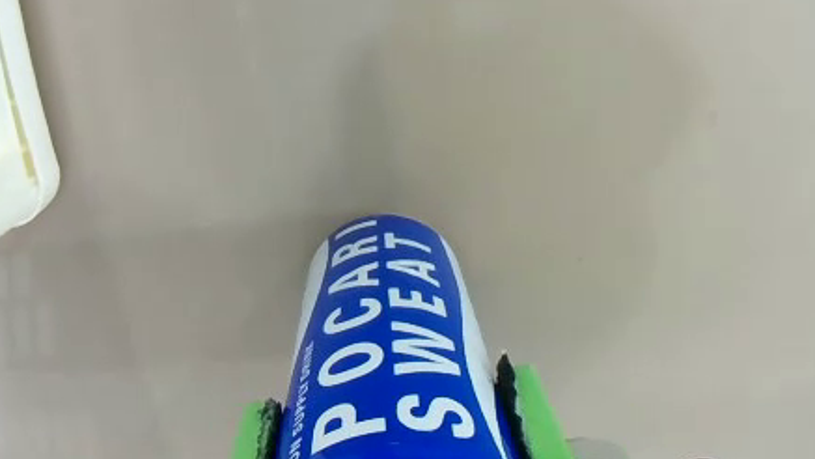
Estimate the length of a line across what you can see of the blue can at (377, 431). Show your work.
Physical span ≈ 4.4 cm
Edge pixels: (276, 443), (504, 417)
Apparent span = sqrt((504 - 276)^2 + (443 - 417)^2) = 229 px
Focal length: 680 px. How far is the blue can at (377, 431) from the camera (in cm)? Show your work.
Distance = focal length * physical span / apparent span = 680 * 4.4 / 229 = 13.1 cm
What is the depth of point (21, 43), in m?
0.20
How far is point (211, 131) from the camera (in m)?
0.22
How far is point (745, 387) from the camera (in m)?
0.25
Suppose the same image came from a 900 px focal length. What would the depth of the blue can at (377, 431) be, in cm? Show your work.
Distance = focal length * physical span / apparent span = 900 * 4.4 / 229 = 17.3 cm
